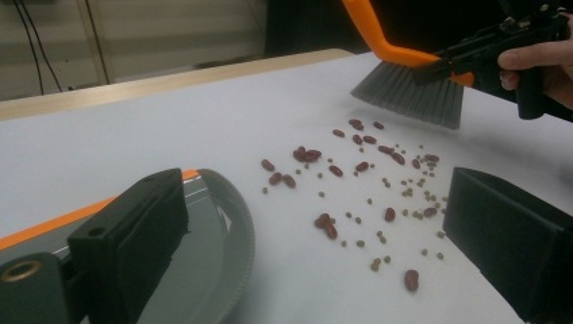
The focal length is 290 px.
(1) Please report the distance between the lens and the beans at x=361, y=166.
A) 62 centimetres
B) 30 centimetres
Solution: B) 30 centimetres
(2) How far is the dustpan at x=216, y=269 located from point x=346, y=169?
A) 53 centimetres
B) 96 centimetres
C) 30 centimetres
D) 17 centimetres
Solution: D) 17 centimetres
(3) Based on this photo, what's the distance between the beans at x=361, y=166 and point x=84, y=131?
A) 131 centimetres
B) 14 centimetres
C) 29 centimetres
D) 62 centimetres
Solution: C) 29 centimetres
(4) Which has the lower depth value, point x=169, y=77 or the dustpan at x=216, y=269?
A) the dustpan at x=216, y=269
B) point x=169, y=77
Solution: A) the dustpan at x=216, y=269
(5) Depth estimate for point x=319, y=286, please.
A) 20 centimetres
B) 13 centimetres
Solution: A) 20 centimetres
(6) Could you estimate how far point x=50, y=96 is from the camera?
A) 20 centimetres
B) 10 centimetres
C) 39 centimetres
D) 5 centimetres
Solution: C) 39 centimetres
